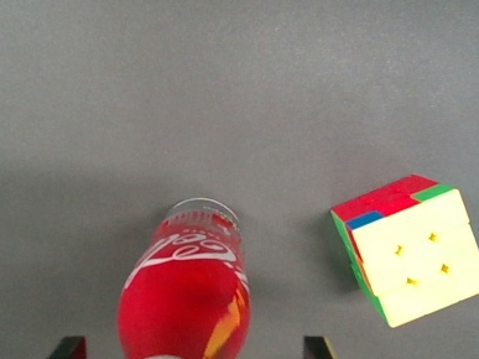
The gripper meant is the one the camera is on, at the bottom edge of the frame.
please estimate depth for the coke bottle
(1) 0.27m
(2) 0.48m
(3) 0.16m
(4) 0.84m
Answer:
(3) 0.16m
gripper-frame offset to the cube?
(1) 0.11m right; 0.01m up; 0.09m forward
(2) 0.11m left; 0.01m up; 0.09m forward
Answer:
(1) 0.11m right; 0.01m up; 0.09m forward
